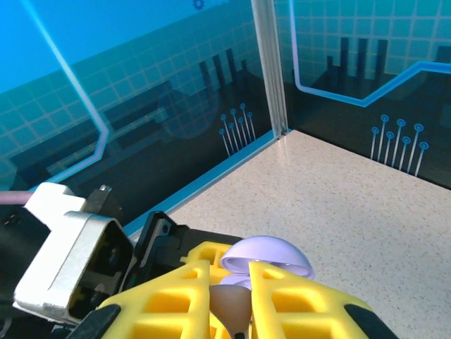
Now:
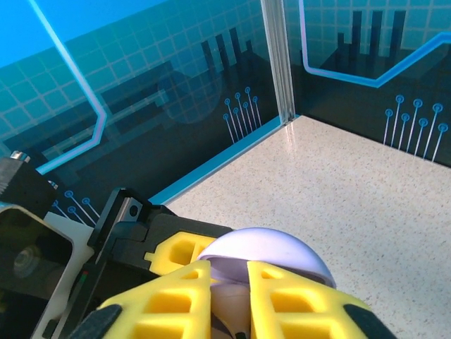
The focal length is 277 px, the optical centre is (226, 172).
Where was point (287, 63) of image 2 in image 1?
[280, 81]
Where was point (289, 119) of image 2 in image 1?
[282, 133]
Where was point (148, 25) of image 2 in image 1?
[149, 48]
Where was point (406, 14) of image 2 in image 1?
[388, 43]
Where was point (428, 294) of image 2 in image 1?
[411, 302]
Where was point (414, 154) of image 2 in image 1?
[399, 169]
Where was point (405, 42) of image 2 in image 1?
[388, 67]
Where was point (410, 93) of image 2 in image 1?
[394, 113]
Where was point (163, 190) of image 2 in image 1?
[161, 202]
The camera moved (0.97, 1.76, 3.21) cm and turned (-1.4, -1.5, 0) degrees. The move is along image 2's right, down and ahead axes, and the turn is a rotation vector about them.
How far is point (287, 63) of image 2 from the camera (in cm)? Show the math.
In image 1: (280, 81)
Lens distortion: small
With the camera's turn undone = (280, 81) rotated by (1.4, 1.5, 0) degrees = (288, 73)
Shift in y = 73 - 63 = 10 px
Pixels from centre = 73 - 172 = -99 px
Depth = (focal length * move down - pixels from centre * move ahead) / shift = (277 * 1.76 - (-99) * 3.21) / 10 = (487.52 - (-317.79)) / 10 = 805.31 / 10 = 80.5 cm
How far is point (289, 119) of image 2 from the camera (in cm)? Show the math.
In image 1: (282, 133)
Lens distortion: small
With the camera's turn undone = (282, 133) rotated by (1.4, 1.5, 0) degrees = (290, 126)
Shift in y = 126 - 119 = 7 px, too small to triangulate
Depth by eye: about 89.3 cm
